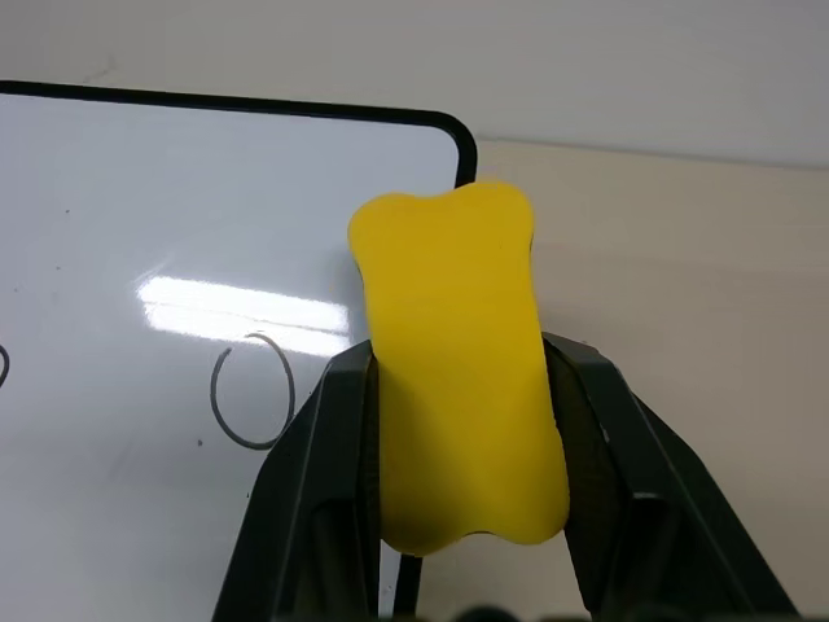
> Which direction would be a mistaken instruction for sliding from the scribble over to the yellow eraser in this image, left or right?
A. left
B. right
A
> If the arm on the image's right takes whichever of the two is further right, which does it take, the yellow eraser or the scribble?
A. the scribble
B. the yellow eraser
B
